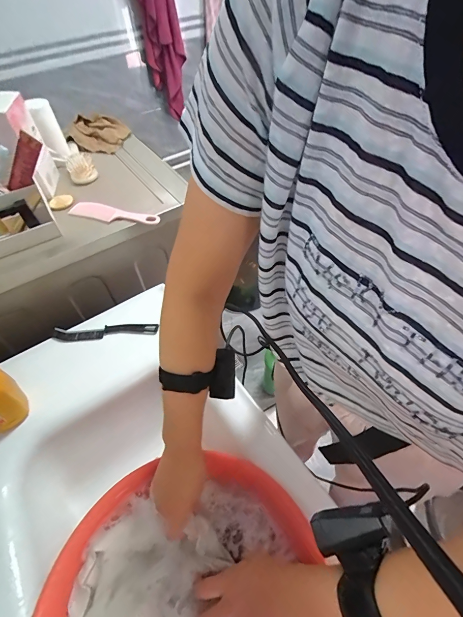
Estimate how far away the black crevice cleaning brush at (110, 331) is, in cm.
62.1
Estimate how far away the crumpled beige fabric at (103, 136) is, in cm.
87.2
